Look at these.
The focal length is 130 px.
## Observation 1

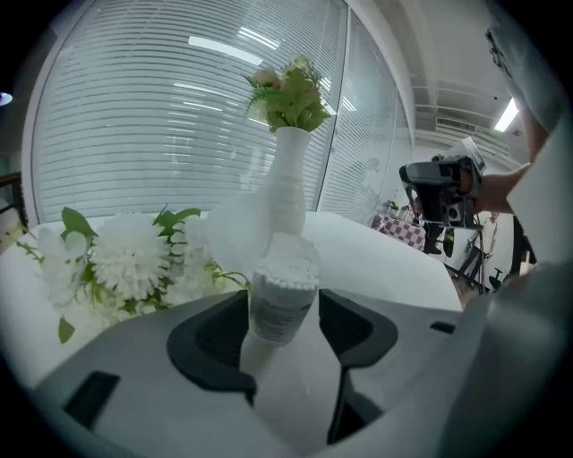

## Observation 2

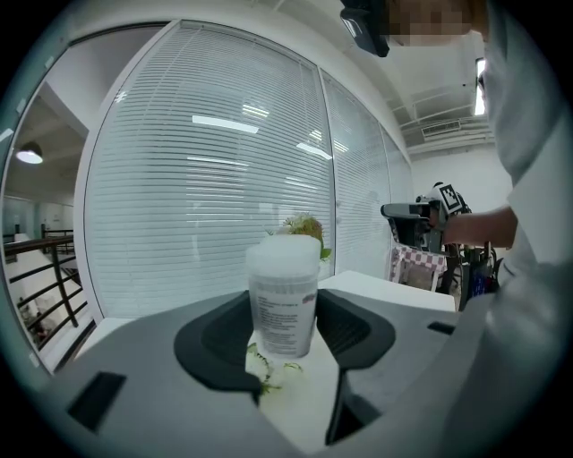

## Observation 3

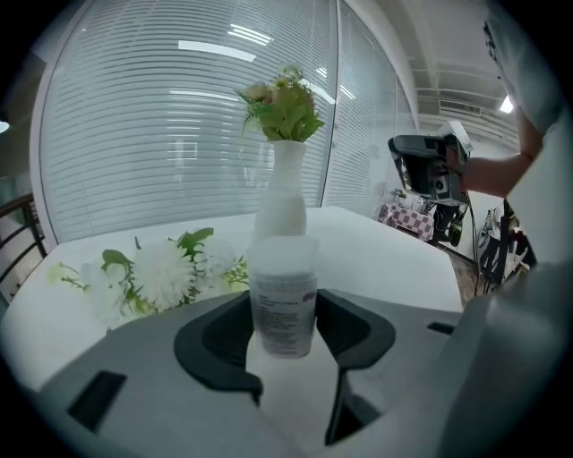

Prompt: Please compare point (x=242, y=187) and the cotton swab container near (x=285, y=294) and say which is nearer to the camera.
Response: cotton swab container near (x=285, y=294)

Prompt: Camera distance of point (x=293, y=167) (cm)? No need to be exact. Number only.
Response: 21

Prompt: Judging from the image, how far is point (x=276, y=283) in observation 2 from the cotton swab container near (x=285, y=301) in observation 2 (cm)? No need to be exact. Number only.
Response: 1

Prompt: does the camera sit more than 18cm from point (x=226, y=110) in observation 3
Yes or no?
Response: Yes.

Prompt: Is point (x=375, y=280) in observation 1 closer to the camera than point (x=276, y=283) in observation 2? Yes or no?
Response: No.

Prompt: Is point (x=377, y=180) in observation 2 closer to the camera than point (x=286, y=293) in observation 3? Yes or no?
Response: No.

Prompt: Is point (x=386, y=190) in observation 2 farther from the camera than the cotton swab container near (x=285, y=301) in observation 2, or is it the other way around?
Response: point (x=386, y=190) in observation 2

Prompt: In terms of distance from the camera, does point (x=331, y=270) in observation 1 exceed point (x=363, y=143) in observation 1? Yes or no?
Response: No.

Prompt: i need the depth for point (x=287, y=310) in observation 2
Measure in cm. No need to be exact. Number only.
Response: 7

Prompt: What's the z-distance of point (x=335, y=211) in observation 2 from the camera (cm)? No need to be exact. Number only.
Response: 78

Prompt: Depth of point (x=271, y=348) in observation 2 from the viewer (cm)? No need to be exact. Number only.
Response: 8

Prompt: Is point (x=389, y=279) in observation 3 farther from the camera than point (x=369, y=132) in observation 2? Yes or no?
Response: No.

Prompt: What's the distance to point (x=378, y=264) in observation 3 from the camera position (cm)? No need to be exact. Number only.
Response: 29

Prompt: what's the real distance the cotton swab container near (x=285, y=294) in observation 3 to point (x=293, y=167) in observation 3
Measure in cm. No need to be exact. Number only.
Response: 19

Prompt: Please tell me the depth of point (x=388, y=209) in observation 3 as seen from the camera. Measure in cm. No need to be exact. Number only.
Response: 149

